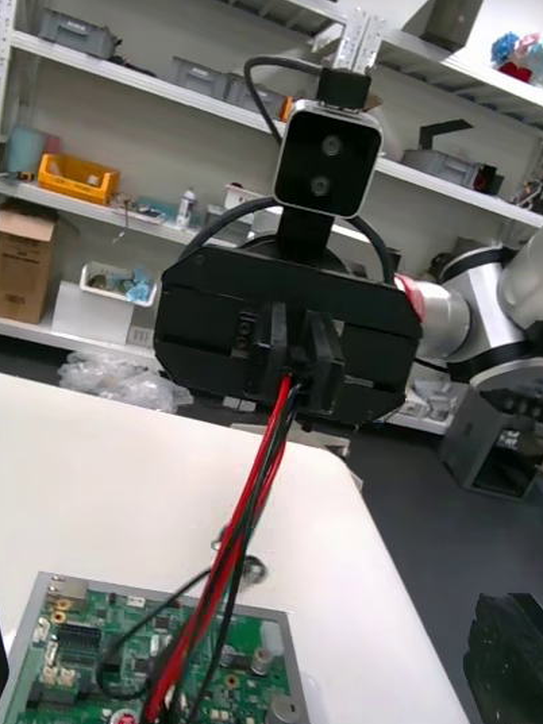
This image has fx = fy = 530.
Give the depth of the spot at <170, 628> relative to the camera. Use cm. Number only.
36.4
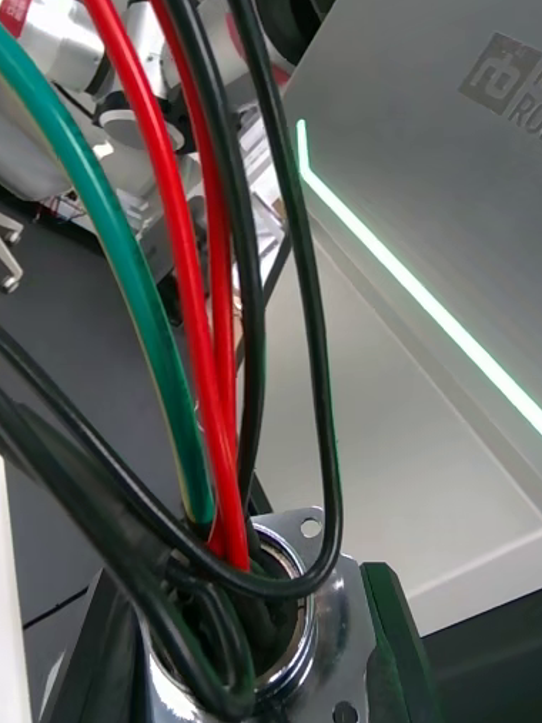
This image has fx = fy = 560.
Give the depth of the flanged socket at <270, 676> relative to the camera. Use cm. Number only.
9.0
